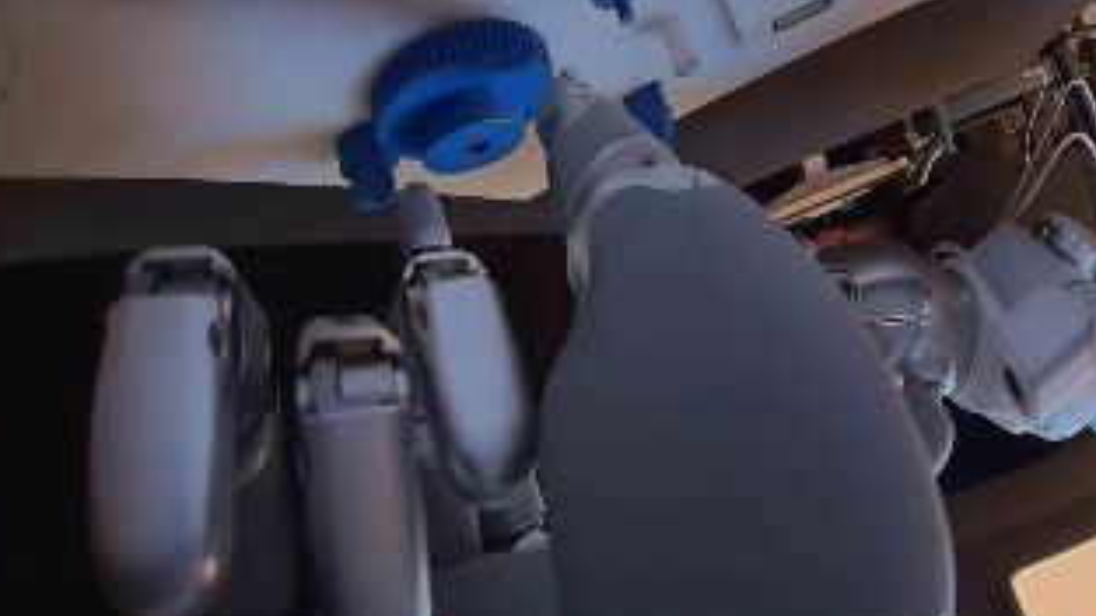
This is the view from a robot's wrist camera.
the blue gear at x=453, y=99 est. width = 5.5 centimetres
